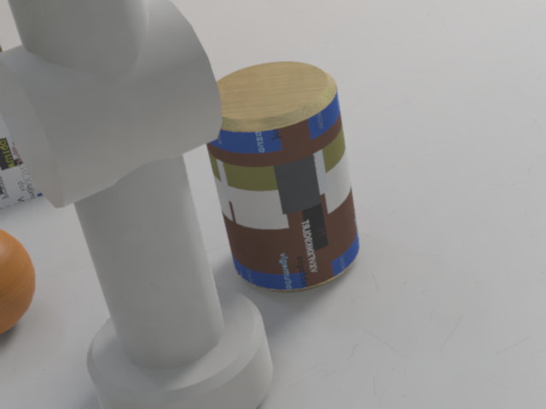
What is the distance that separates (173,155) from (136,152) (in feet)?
0.077

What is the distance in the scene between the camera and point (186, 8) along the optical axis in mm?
951

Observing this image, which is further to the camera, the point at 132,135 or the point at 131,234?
the point at 131,234

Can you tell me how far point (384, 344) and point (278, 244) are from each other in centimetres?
7.8

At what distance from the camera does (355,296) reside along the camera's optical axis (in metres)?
0.535

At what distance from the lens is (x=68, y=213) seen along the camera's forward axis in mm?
660

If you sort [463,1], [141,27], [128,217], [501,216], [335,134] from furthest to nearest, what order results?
[463,1] > [501,216] > [335,134] > [128,217] > [141,27]

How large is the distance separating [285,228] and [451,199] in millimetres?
130

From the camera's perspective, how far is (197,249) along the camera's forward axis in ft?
1.444

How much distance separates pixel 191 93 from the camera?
1.287 feet

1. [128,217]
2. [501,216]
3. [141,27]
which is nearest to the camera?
[141,27]

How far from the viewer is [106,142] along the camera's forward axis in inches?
14.93

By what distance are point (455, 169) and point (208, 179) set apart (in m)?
0.165

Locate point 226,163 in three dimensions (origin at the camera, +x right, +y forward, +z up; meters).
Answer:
(-0.024, 0.509, 0.021)

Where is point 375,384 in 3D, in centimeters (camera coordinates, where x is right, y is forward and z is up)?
(5.0, 47.5, -8.7)

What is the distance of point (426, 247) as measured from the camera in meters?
0.561

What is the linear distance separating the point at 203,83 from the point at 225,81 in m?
0.140

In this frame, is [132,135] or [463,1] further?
[463,1]

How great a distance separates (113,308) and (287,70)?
16.7cm

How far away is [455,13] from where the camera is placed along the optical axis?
0.835m

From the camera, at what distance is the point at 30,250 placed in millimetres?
630

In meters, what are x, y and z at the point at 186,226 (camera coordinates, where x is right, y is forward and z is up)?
(-0.038, 0.428, -0.009)

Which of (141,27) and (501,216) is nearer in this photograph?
(141,27)
